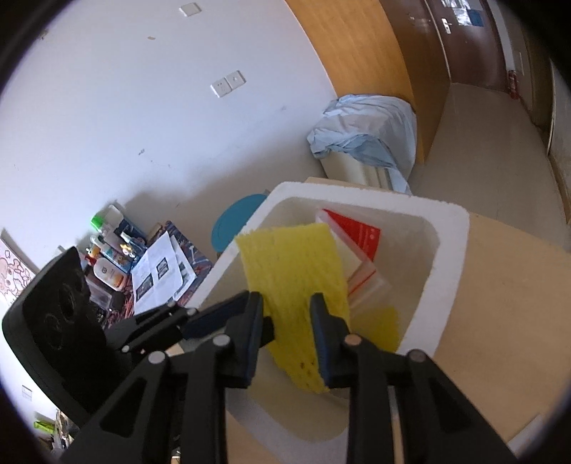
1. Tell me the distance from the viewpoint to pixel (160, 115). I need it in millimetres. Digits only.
702
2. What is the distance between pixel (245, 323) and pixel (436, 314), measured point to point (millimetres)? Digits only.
89
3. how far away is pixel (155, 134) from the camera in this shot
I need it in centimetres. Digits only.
72.6
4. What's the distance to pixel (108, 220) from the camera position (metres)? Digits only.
0.675
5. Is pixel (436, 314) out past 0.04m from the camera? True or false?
true
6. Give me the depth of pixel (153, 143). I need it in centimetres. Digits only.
73.4
